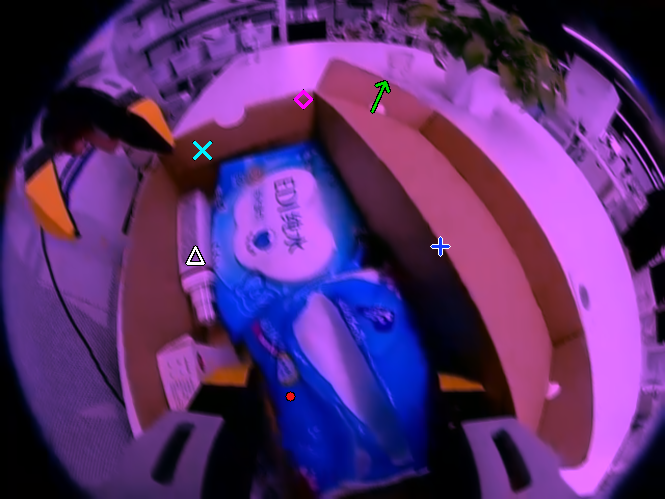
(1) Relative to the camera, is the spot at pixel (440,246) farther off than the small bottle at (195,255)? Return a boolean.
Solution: False
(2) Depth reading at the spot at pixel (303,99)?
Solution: Approximately 14.5cm.
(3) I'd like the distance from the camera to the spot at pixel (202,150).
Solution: Approximately 15.0cm.
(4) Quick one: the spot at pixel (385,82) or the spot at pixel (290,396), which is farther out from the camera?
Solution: The spot at pixel (385,82).
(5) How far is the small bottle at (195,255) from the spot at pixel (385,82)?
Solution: Approximately 22.5cm.
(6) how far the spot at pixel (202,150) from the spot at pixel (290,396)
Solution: Approximately 20.8cm.
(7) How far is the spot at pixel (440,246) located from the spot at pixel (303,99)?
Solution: Approximately 16.3cm.
